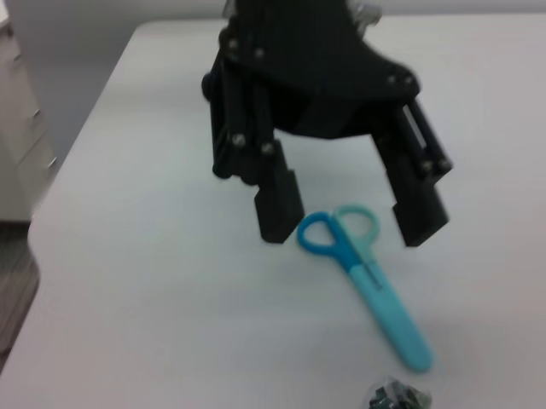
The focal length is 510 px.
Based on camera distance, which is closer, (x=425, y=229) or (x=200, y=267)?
(x=425, y=229)

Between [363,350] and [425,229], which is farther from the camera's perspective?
[363,350]

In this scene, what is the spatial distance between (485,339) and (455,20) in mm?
476

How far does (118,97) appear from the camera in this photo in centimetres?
47.7

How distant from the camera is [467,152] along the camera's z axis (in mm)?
397

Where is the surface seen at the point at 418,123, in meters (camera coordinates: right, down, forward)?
(0.057, -0.033, 0.212)

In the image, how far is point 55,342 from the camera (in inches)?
10.35

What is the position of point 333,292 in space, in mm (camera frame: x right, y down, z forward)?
(31, 48, 287)

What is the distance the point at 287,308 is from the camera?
27.8cm

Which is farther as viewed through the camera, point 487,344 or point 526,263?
point 526,263

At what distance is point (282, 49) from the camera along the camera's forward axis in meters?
0.191

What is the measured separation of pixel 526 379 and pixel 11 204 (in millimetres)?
1504

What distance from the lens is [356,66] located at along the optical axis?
0.651 ft

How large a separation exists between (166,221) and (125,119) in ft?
0.485

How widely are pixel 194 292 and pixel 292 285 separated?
5.4 cm

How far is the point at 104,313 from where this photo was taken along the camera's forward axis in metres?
0.277

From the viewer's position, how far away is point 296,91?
18.9 cm

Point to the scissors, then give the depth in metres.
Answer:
(367, 277), 0.287 metres
